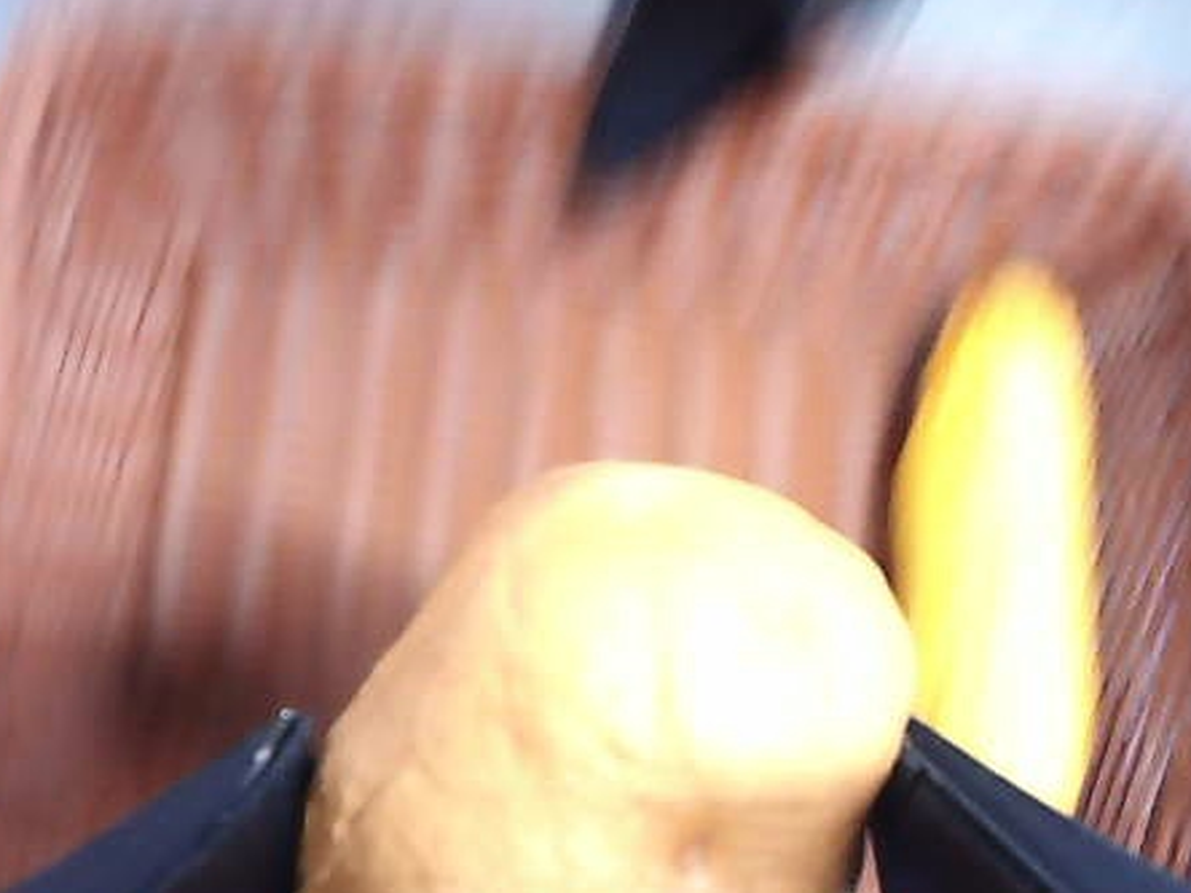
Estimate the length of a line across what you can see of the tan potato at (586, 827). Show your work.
Real span ≈ 5.2 cm
Opposite edges: (320, 767), (853, 888)
Span in the image = √((853 - 320)² + (888 - 767)²) = 547 px
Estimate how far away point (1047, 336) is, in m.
0.331
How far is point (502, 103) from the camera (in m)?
0.311
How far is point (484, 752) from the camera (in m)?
0.102
